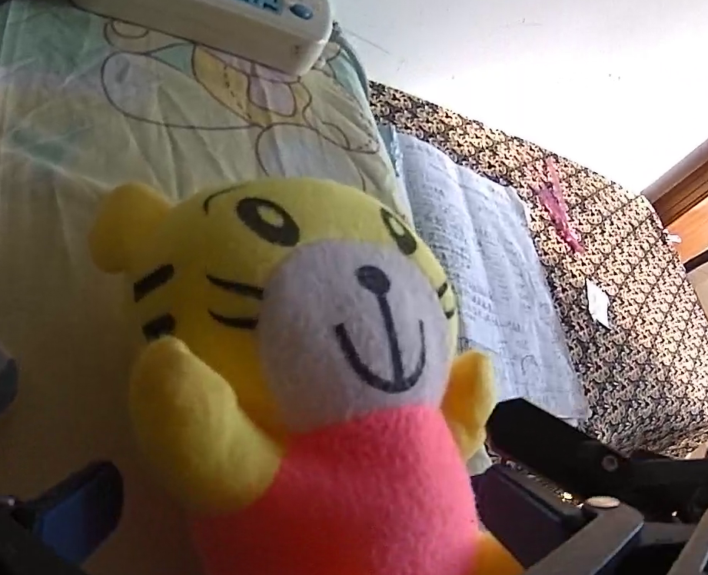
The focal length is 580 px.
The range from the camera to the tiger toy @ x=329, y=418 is 142 mm.
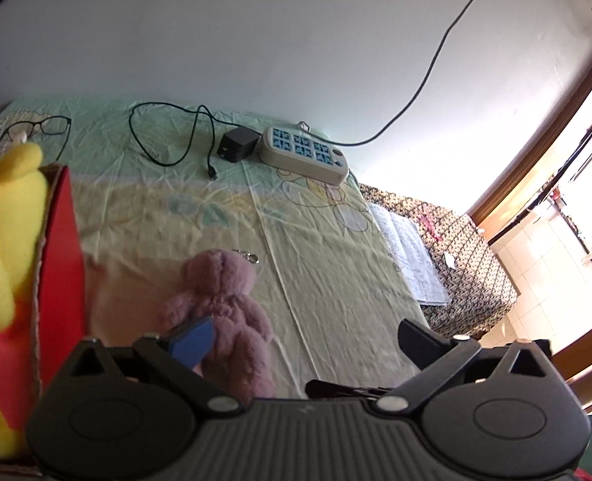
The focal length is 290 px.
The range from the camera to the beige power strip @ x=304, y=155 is 489 mm.
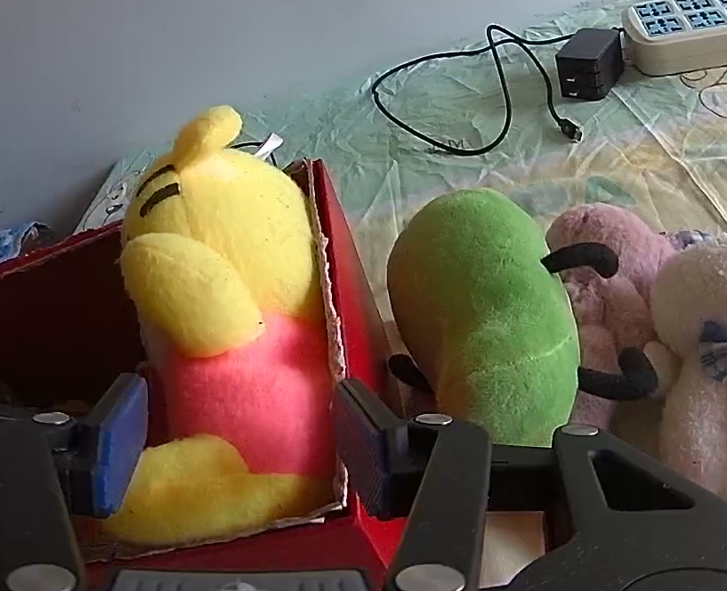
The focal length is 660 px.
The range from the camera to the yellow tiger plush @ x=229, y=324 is 201 mm.
